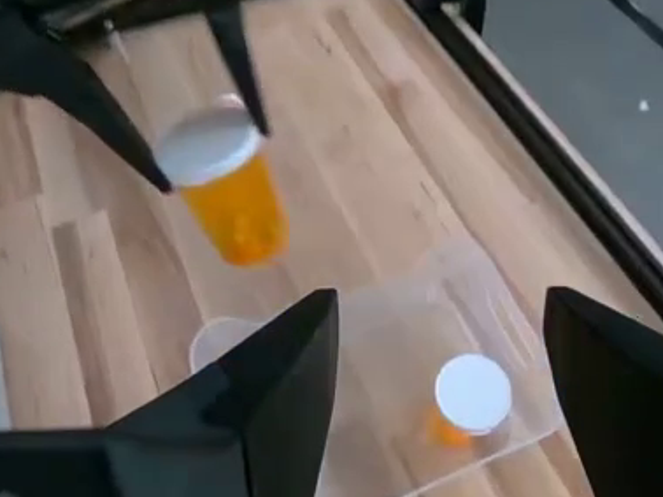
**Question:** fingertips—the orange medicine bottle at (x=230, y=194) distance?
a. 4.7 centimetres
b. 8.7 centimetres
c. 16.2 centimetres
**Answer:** c

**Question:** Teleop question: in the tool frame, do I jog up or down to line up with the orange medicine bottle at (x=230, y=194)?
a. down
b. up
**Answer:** a

